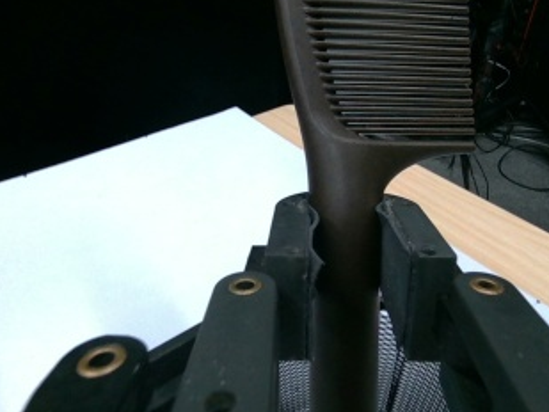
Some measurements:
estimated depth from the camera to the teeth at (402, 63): 9.6 cm
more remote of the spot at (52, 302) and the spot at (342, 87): The spot at (52, 302)
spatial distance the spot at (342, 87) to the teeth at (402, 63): 1.7 cm
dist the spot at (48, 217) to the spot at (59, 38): 33.6 cm
